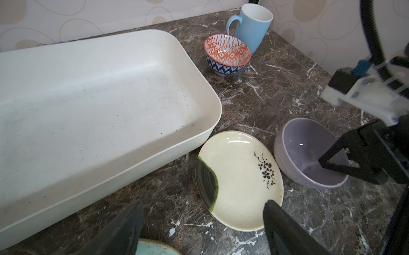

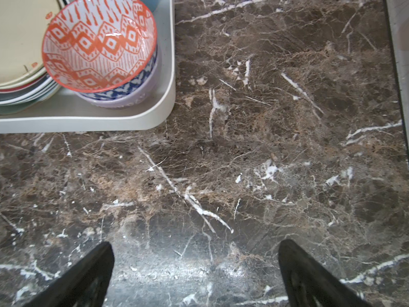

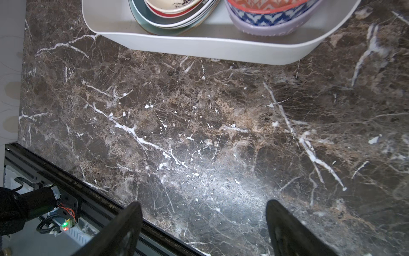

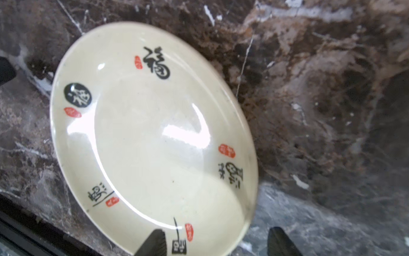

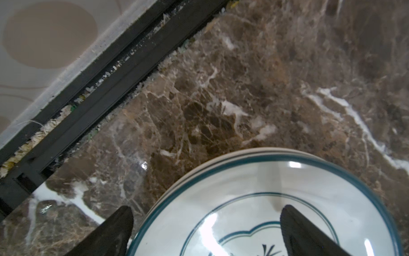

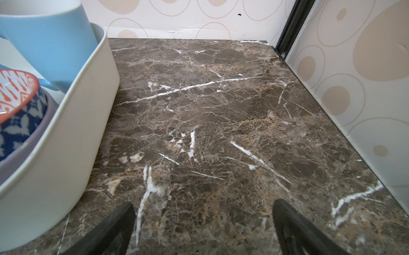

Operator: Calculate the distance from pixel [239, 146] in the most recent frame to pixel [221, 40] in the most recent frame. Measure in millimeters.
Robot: Around 303 mm, point to point.
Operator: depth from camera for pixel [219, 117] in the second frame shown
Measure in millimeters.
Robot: 255 mm or so.
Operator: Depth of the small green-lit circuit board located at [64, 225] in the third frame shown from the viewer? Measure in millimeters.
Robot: Maybe 356 mm.
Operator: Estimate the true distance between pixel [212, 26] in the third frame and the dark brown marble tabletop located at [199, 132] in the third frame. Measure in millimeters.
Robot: Close to 168 mm.
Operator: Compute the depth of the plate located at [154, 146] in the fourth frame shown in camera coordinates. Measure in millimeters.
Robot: 138 mm, roughly.
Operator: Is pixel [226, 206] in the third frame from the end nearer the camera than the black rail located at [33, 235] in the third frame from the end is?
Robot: yes
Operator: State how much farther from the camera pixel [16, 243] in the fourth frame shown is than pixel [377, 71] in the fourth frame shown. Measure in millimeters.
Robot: 209 mm more distance.
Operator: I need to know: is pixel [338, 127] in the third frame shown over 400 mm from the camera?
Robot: no
